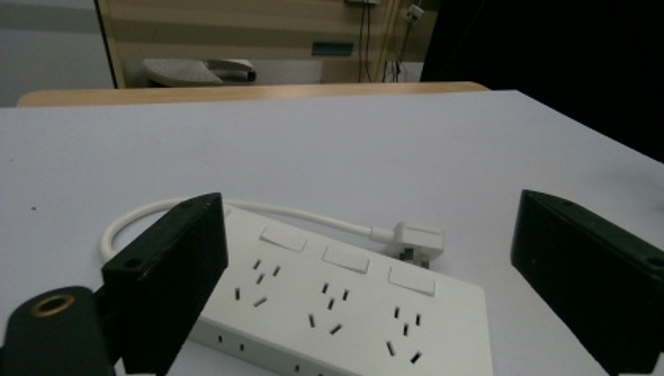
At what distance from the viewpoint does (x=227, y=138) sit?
14.30 inches

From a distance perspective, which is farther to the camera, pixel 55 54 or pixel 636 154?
pixel 55 54

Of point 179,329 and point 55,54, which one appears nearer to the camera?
point 179,329

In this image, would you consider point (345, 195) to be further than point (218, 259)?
Yes

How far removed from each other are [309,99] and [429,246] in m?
0.310

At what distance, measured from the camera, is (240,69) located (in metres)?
1.991

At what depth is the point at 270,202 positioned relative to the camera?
0.293 meters

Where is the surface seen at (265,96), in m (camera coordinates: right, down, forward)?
(-0.101, -0.138, 0.510)

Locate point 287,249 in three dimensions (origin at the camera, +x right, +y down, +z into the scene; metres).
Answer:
(-0.029, 0.040, 0.222)

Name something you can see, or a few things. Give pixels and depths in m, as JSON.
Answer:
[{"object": "power strip", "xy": [337, 314], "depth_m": 0.190}]

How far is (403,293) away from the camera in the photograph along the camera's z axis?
20.9 centimetres

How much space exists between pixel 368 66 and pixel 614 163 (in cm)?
134.2

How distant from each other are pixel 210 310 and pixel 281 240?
0.208ft

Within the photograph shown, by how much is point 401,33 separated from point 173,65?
1183 millimetres

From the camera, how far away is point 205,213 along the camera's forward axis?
86 mm

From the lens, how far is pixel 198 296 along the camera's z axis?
8.2 centimetres

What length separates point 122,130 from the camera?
13.49 inches

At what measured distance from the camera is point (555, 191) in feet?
1.269
